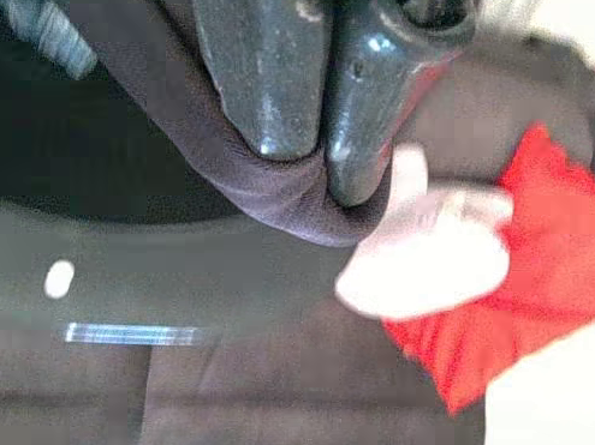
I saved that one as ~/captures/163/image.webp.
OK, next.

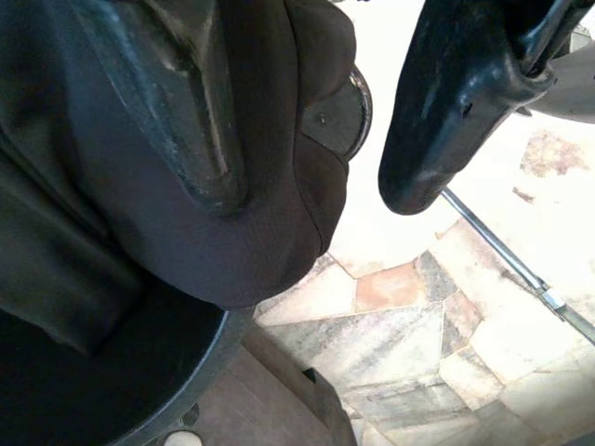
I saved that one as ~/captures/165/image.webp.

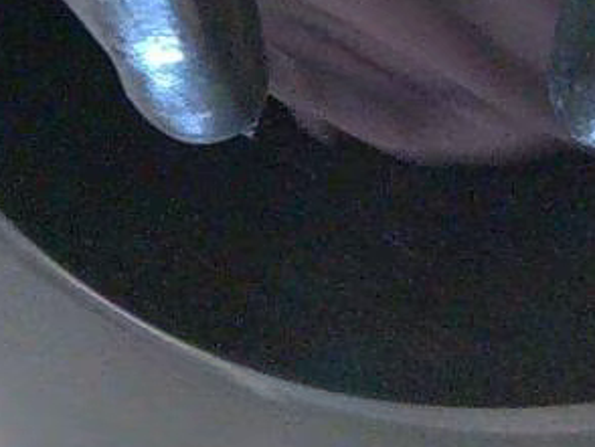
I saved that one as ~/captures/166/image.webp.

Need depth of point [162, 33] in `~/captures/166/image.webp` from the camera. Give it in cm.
Approx. 7.5 centimeters

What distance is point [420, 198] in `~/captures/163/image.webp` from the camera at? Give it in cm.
Approx. 68.2 centimeters

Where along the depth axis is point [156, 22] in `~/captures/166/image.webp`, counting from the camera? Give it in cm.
Approx. 7.3 centimeters

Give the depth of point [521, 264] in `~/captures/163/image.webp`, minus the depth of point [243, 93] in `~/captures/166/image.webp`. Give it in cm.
67.8 centimeters

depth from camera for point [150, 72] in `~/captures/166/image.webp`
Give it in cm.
Approx. 8.2 centimeters

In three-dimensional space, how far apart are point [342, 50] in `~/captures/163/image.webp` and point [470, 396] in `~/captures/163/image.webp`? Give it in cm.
Approx. 102.9 centimeters

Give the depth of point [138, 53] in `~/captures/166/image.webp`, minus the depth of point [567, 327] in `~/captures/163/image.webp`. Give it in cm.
-72.5 centimeters

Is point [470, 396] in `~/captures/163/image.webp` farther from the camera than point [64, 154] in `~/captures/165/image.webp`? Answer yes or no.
Yes

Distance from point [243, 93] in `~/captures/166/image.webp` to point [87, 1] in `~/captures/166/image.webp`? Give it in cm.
Approx. 2.4 centimeters

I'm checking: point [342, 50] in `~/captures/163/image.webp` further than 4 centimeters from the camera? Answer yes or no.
Yes

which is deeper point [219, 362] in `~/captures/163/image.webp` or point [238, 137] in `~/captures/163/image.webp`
Point [219, 362] in `~/captures/163/image.webp`

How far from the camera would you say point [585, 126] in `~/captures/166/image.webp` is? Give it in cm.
Approx. 9.4 centimeters

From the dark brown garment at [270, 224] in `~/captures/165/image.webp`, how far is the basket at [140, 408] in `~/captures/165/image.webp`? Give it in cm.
Approx. 11.4 centimeters

